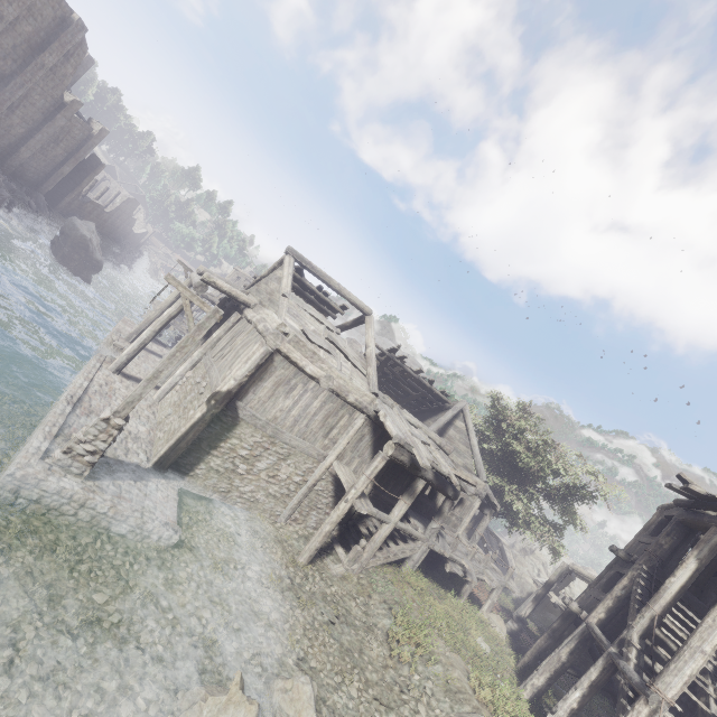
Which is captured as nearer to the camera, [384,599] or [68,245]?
[384,599]

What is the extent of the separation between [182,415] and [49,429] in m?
3.70

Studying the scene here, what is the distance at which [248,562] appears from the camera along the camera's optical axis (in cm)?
1059

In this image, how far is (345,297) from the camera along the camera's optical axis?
56.2ft

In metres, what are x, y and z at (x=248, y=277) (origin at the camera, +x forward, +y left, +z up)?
(46.09, 14.19, 10.44)

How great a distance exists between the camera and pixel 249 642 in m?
8.04

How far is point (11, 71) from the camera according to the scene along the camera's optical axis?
24734mm

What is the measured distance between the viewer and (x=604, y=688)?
43.6 feet

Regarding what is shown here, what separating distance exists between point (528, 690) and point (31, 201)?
47.8 metres

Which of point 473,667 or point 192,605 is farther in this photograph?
point 473,667

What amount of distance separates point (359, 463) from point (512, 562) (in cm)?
3197

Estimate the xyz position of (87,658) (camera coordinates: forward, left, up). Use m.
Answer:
(5.88, 4.44, -4.91)

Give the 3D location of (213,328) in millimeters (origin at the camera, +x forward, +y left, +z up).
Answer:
(16969, 6867, 1405)

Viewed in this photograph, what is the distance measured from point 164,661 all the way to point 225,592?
2492mm

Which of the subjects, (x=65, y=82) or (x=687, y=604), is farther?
(x=65, y=82)

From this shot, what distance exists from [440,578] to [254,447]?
513 inches

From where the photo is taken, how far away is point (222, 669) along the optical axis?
7.11 meters

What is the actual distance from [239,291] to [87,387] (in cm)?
647

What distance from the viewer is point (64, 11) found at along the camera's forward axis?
80.5ft

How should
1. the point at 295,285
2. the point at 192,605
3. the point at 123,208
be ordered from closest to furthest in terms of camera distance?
the point at 192,605 < the point at 295,285 < the point at 123,208

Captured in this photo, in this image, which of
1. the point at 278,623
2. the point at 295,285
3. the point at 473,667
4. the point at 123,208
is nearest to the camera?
the point at 278,623

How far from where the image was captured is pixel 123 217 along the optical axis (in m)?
53.8

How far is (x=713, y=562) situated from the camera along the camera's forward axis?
13578 millimetres
